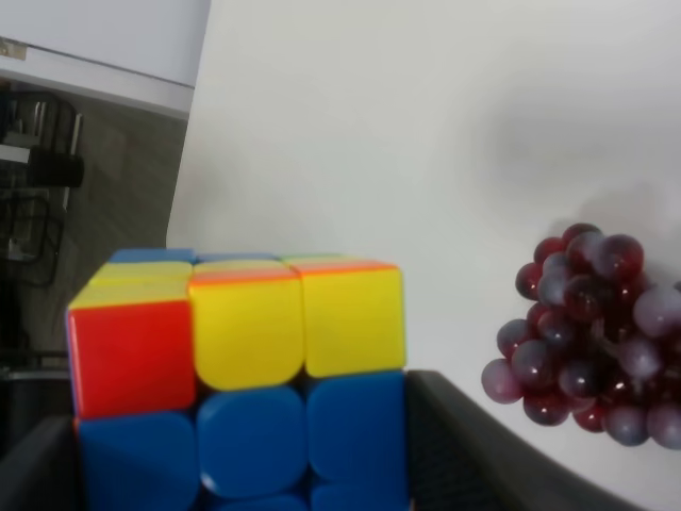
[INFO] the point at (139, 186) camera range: 256cm.
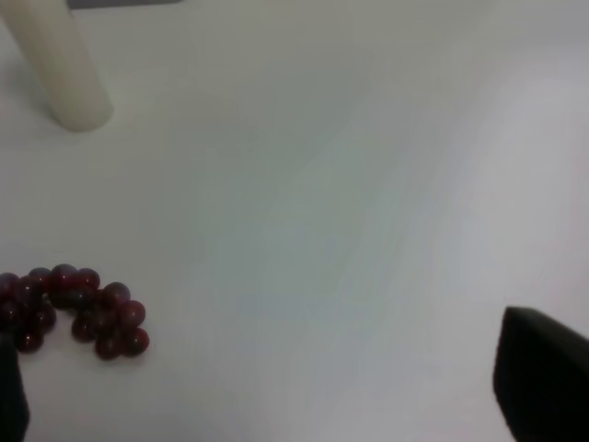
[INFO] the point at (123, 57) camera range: 55cm.
